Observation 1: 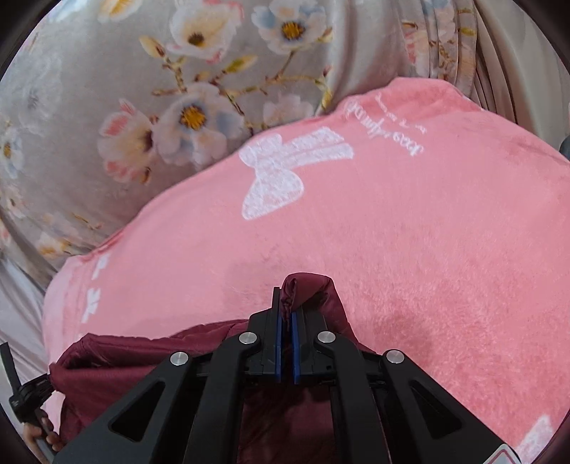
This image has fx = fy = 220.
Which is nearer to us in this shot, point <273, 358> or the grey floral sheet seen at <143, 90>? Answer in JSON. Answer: {"value": "point <273, 358>"}
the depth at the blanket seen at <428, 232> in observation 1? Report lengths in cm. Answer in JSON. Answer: {"value_cm": 18.6}
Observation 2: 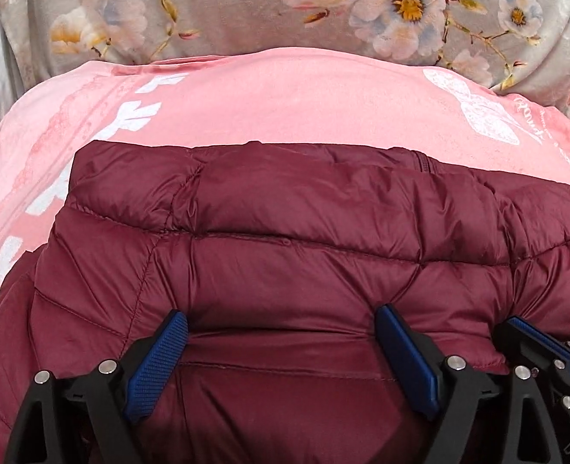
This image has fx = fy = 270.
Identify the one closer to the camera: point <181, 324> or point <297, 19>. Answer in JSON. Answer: {"value": "point <181, 324>"}
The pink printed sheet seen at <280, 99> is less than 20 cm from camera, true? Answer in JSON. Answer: {"value": false}
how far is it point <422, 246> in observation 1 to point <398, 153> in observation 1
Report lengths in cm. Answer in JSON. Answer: {"value_cm": 17.9}
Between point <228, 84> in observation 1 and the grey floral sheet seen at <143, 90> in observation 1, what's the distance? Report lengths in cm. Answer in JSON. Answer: {"value_cm": 19.2}
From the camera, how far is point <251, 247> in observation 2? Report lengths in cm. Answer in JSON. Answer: {"value_cm": 11.6}
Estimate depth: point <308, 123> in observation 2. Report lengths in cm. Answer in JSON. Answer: {"value_cm": 28.3}
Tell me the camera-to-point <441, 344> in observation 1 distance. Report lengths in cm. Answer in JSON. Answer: {"value_cm": 11.7}
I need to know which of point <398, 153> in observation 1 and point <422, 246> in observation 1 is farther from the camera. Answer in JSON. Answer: {"value": "point <398, 153> in observation 1"}
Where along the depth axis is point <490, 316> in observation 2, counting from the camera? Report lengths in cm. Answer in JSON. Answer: {"value_cm": 9.5}
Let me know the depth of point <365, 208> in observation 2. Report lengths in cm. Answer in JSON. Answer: {"value_cm": 12.2}
